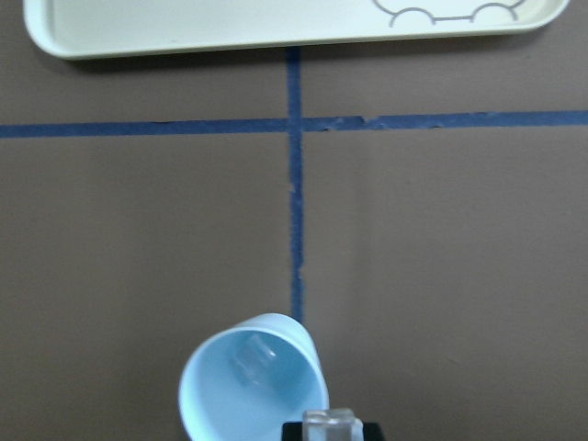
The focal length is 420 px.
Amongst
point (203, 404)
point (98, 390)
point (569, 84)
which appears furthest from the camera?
point (98, 390)

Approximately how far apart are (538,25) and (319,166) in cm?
17.1

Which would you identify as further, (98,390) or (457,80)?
(98,390)

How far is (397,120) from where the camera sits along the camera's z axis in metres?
0.295

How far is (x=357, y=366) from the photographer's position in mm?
296

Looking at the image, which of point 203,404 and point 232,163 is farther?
point 232,163

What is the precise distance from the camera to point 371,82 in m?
0.296

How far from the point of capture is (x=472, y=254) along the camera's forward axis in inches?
11.44

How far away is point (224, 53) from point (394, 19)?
121 millimetres

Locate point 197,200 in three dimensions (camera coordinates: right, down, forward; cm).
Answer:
(-7.1, -1.3, 30.6)

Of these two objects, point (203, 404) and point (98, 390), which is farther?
point (98, 390)

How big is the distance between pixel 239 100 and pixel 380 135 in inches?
4.07

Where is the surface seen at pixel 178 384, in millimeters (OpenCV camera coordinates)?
(-84, 120, 307)

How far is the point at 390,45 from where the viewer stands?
29.6cm

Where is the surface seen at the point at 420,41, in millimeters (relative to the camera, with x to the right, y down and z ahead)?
(87, -123, 294)

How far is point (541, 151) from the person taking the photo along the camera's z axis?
287mm

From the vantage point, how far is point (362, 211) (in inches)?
11.68

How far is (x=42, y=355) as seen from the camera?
31.5cm

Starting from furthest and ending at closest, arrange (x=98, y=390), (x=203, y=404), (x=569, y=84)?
(x=98, y=390) → (x=569, y=84) → (x=203, y=404)

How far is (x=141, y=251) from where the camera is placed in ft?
1.016

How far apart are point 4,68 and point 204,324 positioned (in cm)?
24.5

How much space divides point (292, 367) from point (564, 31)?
0.294 m

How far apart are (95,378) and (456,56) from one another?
0.345 m
